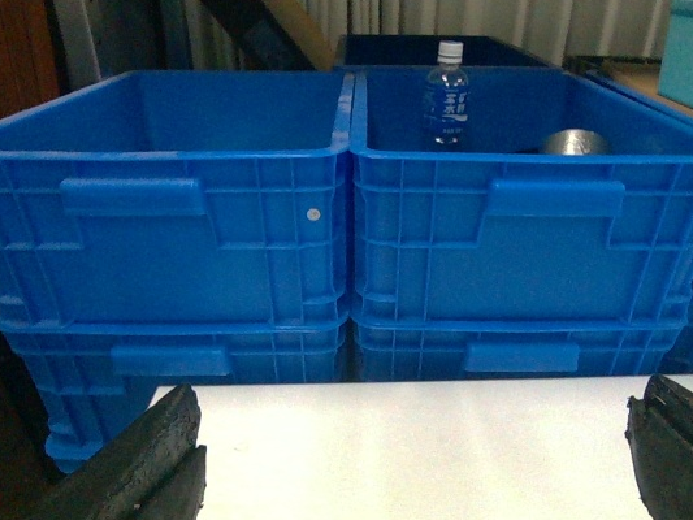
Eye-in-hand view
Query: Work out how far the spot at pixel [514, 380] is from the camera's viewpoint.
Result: roughly 19.2 in
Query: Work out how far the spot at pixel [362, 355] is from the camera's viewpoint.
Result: roughly 19.6 in
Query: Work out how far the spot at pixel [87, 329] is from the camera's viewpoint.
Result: roughly 18.4 in
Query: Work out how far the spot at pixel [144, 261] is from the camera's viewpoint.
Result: roughly 17.3 in
